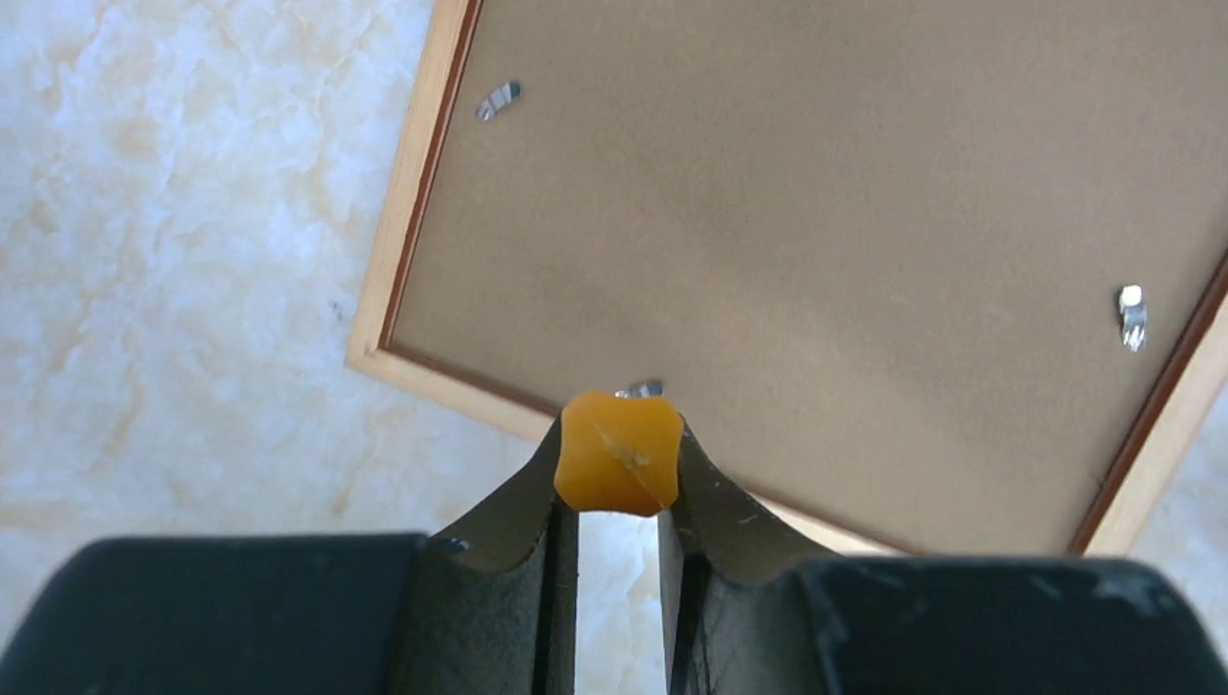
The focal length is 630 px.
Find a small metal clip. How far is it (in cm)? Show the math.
Position in the image: (1131, 307)
Edges: (1130, 285), (1136, 351)
Span in pixels = sqrt((1136 - 1130)**2 + (351 - 285)**2) = 66 px
Real span ~ 2.6 cm
Depth = focal length * real span / span in pixels = 630 * 2.6 / 66 = 24.8 cm
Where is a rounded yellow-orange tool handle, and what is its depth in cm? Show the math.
Position in the image: (616, 477)
Edges: (560, 448), (677, 458)
Span in pixels = sqrt((677 - 560)**2 + (458 - 448)**2) = 117 px
Real span ~ 2.0 cm
Depth = focal length * real span / span in pixels = 630 * 2.0 / 117 = 10.8 cm
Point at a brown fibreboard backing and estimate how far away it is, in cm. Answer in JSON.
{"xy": [811, 209], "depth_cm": 25.3}
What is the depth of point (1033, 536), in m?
0.255
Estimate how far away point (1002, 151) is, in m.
0.239
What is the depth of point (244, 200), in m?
0.305
